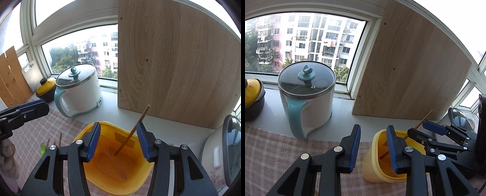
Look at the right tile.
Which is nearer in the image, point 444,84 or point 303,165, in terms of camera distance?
point 303,165

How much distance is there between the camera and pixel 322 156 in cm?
6.8

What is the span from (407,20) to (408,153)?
332 millimetres

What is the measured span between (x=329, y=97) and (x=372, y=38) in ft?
0.685

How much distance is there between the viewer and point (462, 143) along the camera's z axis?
12.2cm

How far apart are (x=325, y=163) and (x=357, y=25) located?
15.62 inches

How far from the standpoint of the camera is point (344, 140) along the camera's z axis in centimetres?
8.8

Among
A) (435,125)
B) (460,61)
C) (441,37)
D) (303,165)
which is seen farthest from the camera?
(460,61)

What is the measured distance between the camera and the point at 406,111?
0.458m

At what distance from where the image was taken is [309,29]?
30.5 centimetres

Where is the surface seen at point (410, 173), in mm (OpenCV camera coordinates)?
(26, 46, 51)

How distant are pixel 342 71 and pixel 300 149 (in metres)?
0.333

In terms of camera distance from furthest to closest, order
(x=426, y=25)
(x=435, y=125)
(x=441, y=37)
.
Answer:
(x=441, y=37) > (x=426, y=25) > (x=435, y=125)

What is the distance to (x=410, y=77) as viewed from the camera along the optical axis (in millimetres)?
361

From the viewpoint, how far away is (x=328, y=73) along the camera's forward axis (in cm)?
29.9

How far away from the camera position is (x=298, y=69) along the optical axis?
26.6cm

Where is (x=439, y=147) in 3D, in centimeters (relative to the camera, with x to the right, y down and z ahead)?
(10.0, 6.8, 11.6)

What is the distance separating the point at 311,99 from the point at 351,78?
9.42 inches

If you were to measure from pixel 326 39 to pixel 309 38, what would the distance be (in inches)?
2.61

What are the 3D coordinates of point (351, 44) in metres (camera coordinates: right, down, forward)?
(-0.056, -0.198, 0.377)

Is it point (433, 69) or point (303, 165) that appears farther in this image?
point (433, 69)

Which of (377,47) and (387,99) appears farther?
(387,99)

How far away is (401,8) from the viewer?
223mm
